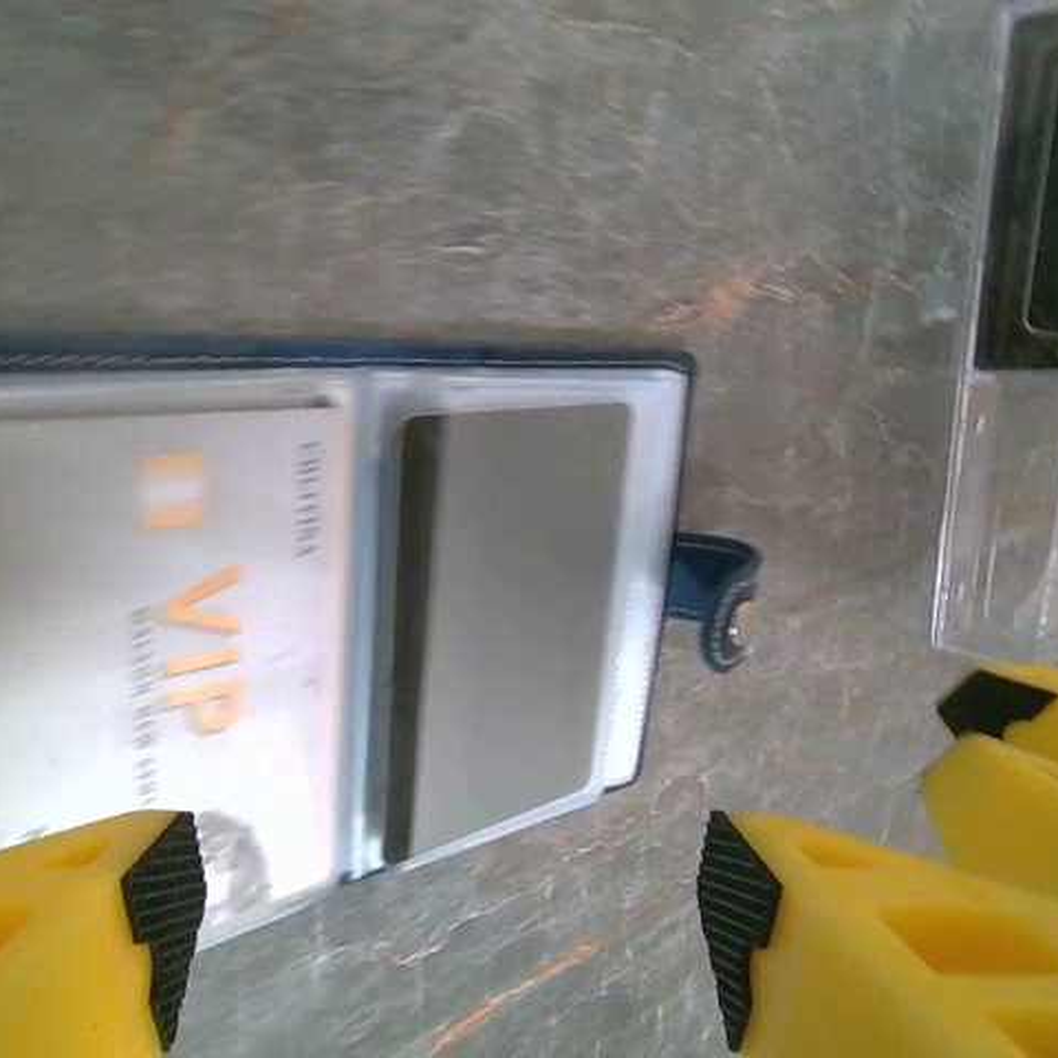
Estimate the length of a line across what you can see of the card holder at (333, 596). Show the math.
Physical span ≈ 9.8 cm
Edge pixels: (267, 918), (274, 341)
Span in pixels = √((274 - 267)² + (918 - 341)²) = 577 px
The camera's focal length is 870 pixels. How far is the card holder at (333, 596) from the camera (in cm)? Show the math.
Distance from the camera = focal length · physical span / span in pixels = 870 · 9.8 / 577 = 14.8 cm
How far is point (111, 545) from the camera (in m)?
0.118
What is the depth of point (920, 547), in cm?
28.0
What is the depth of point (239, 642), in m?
0.133
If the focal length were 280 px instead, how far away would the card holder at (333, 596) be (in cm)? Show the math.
Distance from the camera = focal length · physical span / span in pixels = 280 · 9.8 / 577 = 4.8 cm
